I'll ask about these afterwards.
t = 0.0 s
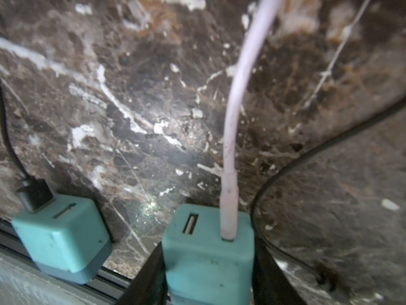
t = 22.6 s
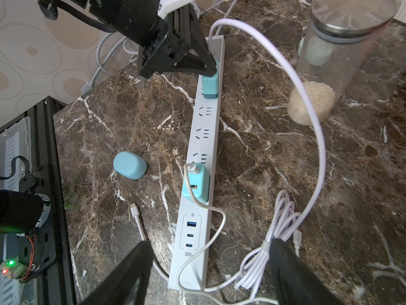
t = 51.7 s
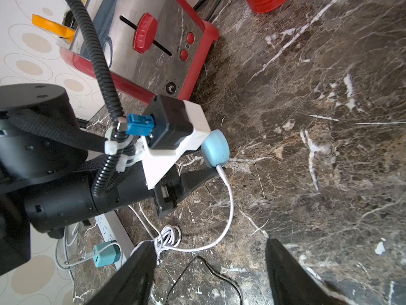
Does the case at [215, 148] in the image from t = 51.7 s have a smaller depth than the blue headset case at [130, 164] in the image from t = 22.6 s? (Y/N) Y
